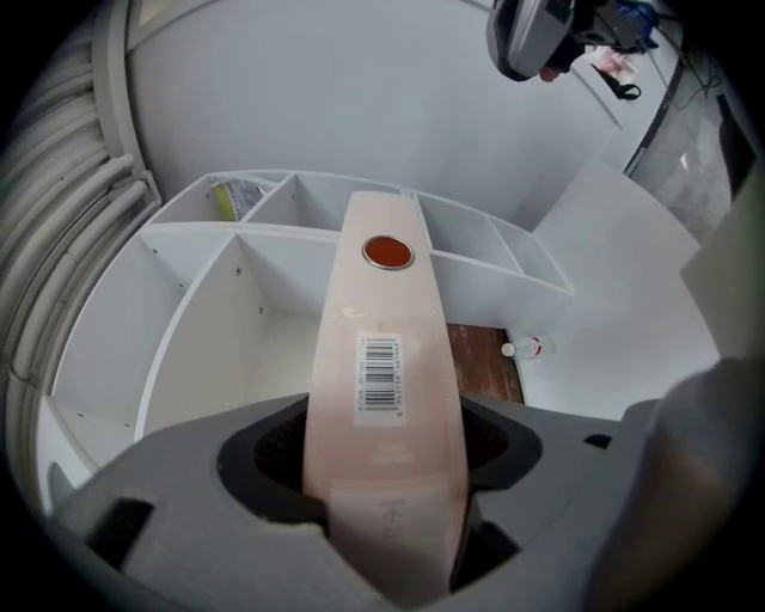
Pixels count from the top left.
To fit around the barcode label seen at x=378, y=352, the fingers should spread 23 millimetres.
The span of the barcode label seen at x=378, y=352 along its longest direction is 47 millimetres.
